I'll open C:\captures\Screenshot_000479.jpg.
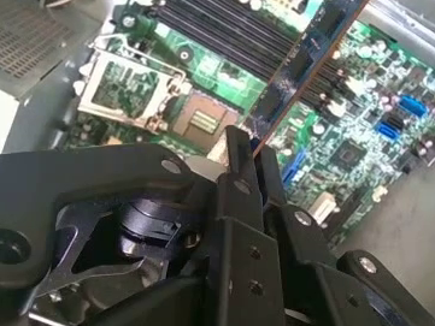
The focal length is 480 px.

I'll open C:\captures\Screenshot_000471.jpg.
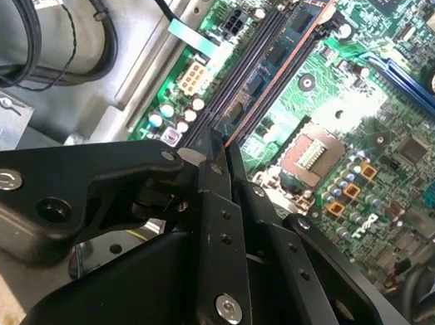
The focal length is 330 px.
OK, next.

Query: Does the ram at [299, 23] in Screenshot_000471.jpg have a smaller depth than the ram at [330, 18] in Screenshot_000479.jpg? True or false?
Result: False.
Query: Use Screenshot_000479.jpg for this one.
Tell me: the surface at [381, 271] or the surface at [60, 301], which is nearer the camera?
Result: The surface at [381, 271].
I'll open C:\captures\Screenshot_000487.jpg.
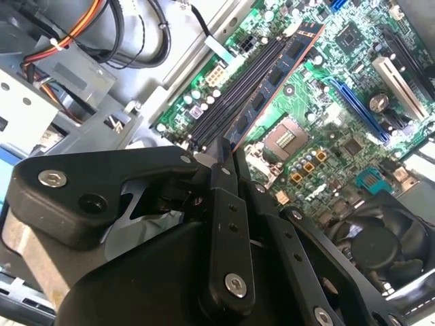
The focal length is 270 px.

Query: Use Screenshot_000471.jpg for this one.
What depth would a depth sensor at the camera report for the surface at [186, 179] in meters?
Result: Around 0.117 m.
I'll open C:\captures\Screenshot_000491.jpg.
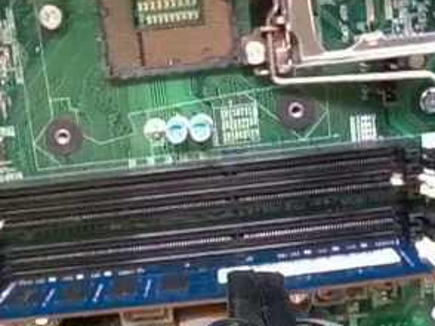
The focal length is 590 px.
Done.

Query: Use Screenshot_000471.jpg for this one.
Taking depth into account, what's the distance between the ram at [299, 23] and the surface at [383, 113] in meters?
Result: Around 0.094 m.
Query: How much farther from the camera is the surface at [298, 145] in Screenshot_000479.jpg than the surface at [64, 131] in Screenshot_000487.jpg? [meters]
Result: 0.187 m.
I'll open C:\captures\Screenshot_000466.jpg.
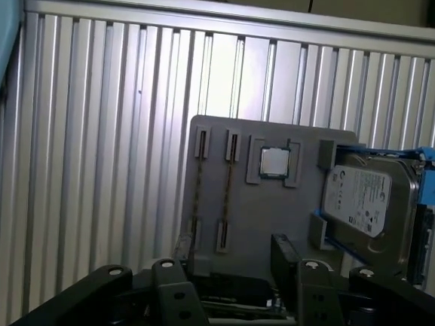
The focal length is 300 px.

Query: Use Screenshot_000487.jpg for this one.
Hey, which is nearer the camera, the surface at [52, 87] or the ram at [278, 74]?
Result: The ram at [278, 74].
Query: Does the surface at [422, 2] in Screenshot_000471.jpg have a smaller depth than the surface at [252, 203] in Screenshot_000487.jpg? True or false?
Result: False.
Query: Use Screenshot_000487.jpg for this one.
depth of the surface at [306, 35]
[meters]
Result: Around 0.140 m.
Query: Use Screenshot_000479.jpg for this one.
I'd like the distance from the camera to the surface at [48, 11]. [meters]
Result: Around 0.305 m.
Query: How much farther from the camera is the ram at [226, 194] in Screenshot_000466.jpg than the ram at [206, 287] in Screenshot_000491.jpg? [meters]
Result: 0.185 m.
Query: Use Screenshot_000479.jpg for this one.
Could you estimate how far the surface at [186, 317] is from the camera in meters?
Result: Around 0.078 m.
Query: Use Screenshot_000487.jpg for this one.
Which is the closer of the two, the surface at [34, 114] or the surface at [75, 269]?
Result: The surface at [75, 269].
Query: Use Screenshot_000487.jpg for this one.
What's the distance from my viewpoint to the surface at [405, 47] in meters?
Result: Around 0.254 m.
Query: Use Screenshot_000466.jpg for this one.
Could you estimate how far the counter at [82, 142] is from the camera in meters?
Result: Around 0.357 m.
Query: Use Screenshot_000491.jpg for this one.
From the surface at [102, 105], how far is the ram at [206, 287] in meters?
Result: Around 0.065 m.
